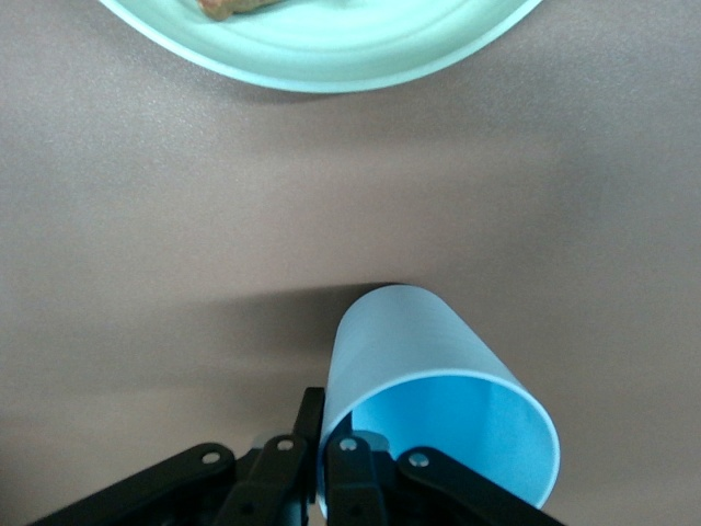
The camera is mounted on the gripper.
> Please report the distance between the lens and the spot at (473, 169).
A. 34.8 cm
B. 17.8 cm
B.
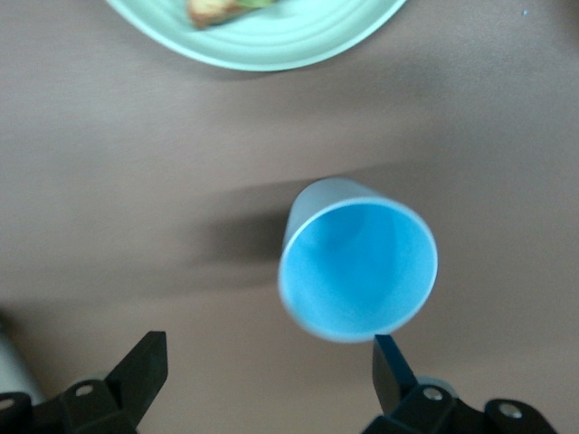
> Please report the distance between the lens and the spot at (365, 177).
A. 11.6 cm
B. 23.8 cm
B.
